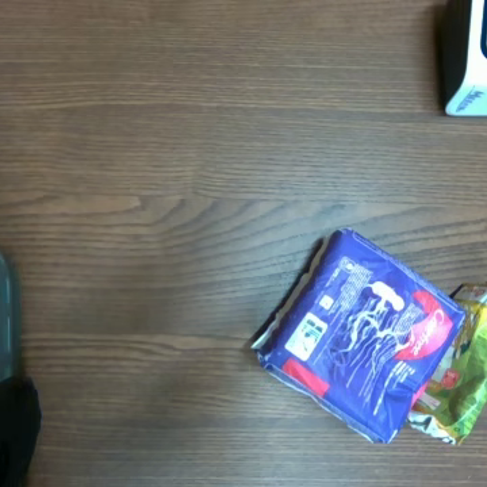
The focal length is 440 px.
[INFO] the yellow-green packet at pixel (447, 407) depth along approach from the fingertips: 18.7 cm.
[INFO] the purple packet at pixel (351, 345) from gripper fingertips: 25.8 cm.
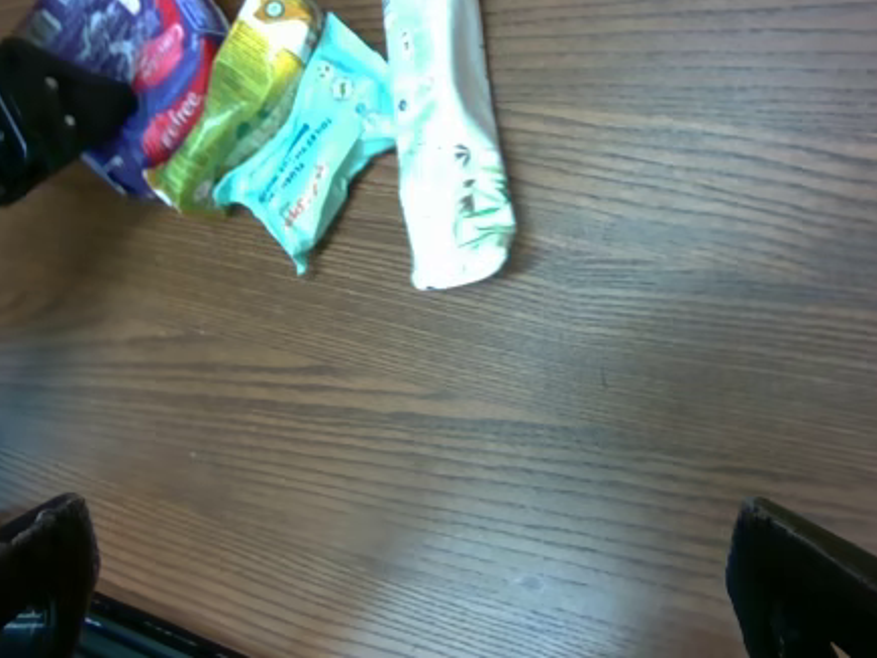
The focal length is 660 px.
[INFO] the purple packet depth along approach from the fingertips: 33.2 cm.
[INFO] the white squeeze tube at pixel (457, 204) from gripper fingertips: 24.0 cm.
